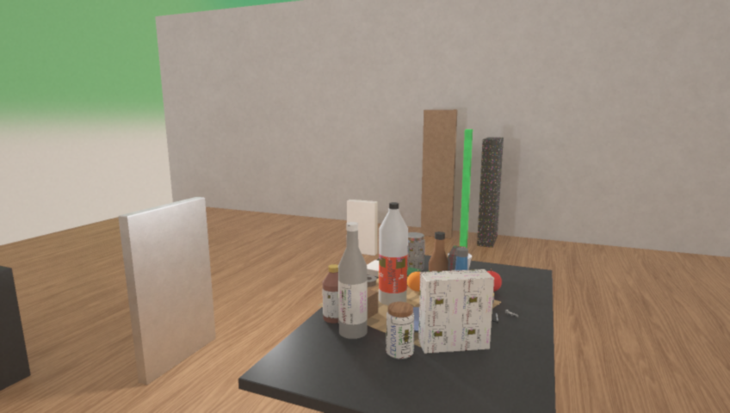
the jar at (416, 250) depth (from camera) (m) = 1.60
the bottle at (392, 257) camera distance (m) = 1.31
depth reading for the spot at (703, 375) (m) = 2.15
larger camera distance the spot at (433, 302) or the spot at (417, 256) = spot at (417, 256)
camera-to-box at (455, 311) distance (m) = 1.07
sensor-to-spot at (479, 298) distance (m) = 1.07
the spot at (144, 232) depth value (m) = 2.00
